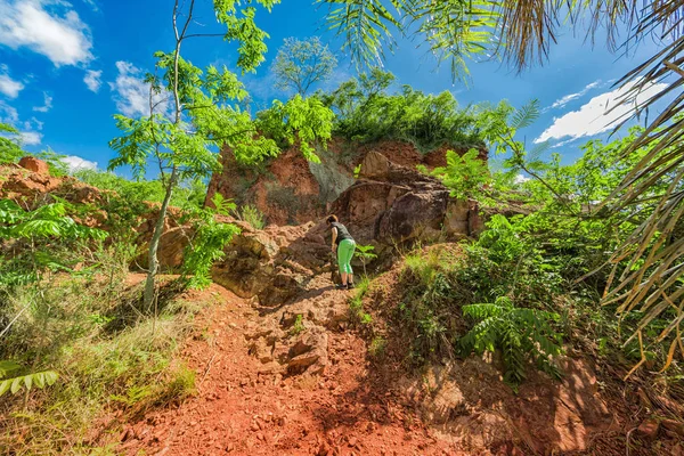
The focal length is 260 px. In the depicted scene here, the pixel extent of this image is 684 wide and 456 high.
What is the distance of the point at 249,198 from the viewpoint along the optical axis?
1204 cm

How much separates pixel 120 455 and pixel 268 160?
38.9 feet

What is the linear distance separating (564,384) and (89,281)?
655 cm

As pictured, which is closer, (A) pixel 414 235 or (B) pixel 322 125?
(B) pixel 322 125

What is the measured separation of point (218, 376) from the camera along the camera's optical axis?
3264 millimetres

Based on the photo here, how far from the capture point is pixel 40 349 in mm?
2754

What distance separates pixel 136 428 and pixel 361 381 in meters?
2.34

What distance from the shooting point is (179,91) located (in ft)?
14.1

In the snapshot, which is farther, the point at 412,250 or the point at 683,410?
the point at 412,250

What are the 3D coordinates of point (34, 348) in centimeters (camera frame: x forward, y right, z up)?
(287, -342, -134)

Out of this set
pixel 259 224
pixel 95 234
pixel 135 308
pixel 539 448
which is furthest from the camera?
pixel 259 224

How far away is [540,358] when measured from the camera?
9.01 ft

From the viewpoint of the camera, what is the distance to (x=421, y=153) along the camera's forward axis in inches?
506

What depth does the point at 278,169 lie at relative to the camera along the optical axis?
1285 cm

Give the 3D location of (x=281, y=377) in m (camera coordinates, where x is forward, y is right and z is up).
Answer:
(3.21, -0.76, -1.87)

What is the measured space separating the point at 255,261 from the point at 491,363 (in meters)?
4.66

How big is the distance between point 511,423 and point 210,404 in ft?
10.1

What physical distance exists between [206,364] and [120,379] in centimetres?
88

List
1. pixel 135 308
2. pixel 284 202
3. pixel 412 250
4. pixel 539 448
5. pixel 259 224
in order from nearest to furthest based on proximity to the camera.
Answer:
pixel 539 448 < pixel 135 308 < pixel 412 250 < pixel 259 224 < pixel 284 202

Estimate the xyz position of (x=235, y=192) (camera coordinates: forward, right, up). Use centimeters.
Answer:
(1282, -531, 179)

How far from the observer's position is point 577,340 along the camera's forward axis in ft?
10.1

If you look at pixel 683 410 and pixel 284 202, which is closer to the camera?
pixel 683 410

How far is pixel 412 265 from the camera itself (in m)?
4.36
